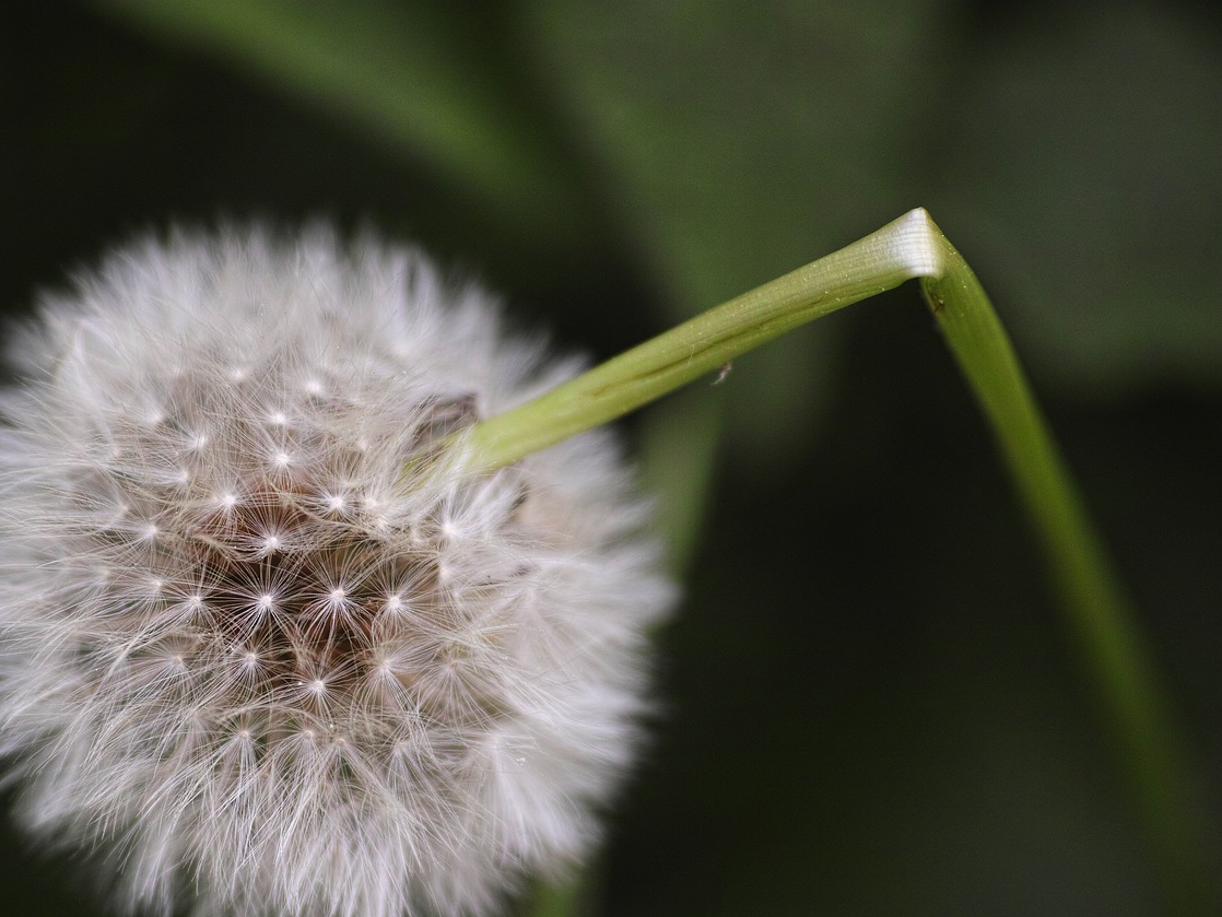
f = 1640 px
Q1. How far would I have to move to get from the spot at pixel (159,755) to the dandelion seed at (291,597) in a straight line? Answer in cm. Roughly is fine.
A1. 1

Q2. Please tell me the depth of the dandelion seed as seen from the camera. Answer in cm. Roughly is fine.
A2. 9

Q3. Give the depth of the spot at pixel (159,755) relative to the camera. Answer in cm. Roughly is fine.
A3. 9

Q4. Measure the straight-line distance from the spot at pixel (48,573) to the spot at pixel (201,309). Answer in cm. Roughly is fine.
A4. 2

